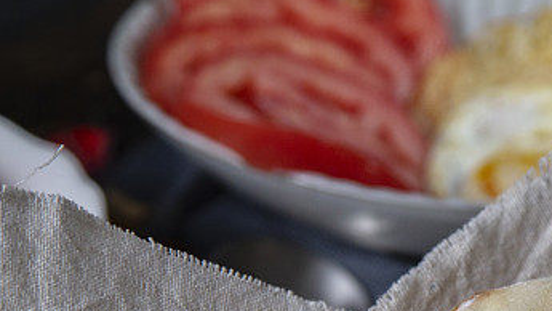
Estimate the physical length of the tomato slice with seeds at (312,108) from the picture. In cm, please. about 7.7 cm
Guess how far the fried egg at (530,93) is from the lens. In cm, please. about 54.4 cm
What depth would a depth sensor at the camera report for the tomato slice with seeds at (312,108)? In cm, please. about 54.2 cm
